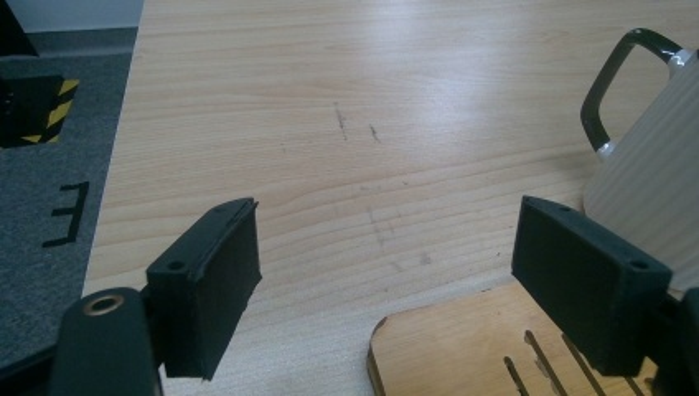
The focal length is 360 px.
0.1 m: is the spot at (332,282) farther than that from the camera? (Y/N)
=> Y.
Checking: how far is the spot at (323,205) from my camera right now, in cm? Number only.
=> 20.8
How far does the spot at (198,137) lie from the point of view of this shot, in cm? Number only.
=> 23.7
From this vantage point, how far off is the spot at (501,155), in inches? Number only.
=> 9.6
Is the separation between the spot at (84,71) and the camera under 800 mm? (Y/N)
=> N.
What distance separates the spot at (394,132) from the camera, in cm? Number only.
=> 25.2
